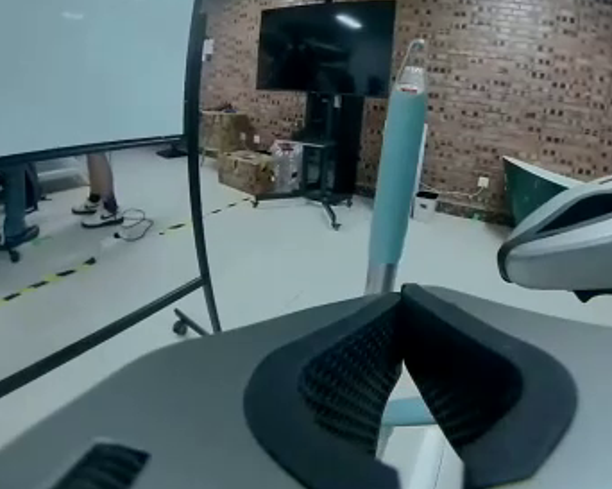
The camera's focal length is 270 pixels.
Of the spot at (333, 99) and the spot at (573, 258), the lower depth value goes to the spot at (573, 258).
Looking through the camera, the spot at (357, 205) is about 2.5m away.
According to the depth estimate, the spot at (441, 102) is 1.9m from the camera.
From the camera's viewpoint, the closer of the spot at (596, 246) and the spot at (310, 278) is the spot at (596, 246).
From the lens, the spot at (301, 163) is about 2.4m away.
